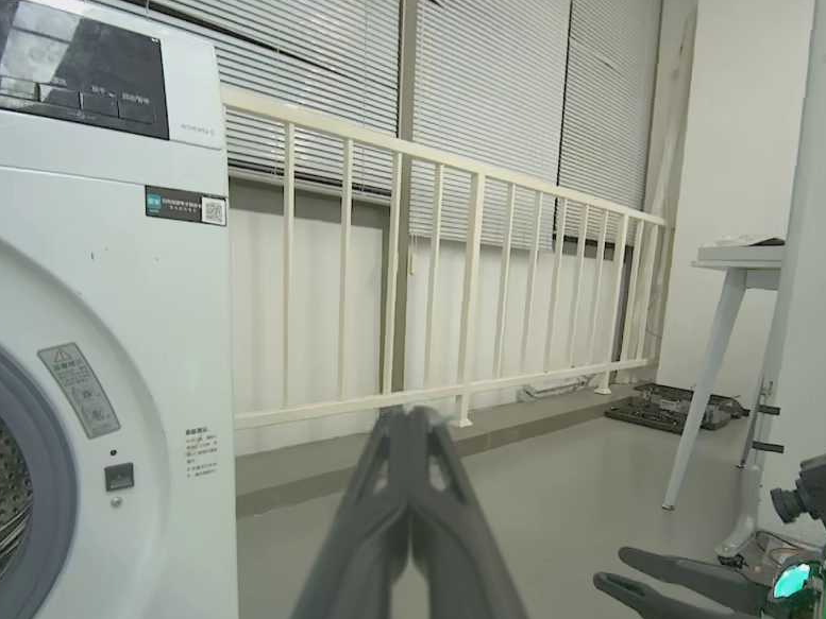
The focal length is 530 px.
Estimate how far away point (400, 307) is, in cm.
166.4
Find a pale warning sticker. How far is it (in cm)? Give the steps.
Pixel: (63, 358)
Opposite edges: (55, 346), (107, 432)
Apparent size = √((107 − 55)² + (432 − 346)²) = 100 px
Actual size ≈ 7.9 cm
Distance from the camera = focal length × actual size ÷ apparent size = 530 × 7.9 ÷ 100 = 41.9 cm
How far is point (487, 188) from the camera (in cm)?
175.6
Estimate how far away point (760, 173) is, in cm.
242.6
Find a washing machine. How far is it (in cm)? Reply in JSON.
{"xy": [67, 557], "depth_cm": 41.1}
